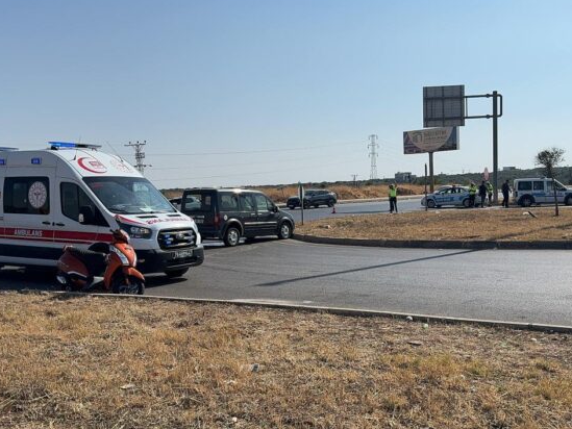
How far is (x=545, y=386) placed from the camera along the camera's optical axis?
4.50 metres

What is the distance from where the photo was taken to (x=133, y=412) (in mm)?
4354

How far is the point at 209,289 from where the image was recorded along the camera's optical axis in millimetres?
10613

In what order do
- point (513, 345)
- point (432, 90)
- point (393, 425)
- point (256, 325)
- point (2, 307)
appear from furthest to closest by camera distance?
point (432, 90) > point (2, 307) > point (256, 325) > point (513, 345) > point (393, 425)

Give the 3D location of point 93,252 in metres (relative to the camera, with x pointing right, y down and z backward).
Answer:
(-3.18, 0.63, -10.40)

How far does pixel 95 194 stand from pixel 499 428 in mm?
8896

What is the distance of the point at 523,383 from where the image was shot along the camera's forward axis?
465cm

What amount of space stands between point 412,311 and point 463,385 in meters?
3.32

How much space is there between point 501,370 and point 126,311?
15.7ft

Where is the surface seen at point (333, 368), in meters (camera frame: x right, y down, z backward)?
(0.41, 1.31, -5.25)

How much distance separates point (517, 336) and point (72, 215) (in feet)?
26.7

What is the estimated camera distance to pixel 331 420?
4.07 m

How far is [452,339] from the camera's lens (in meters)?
6.13

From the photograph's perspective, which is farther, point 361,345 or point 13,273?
point 13,273

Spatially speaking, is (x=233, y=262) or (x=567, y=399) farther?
(x=233, y=262)

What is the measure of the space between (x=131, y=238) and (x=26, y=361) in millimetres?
5203

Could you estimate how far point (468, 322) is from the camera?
687cm

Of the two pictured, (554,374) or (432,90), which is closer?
(554,374)

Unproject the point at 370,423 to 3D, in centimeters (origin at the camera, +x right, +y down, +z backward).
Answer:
(55, 136, -400)

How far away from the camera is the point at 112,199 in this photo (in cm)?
1134

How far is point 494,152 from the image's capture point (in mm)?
36918

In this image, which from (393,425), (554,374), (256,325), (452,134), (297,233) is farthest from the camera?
(452,134)

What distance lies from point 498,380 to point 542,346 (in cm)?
133
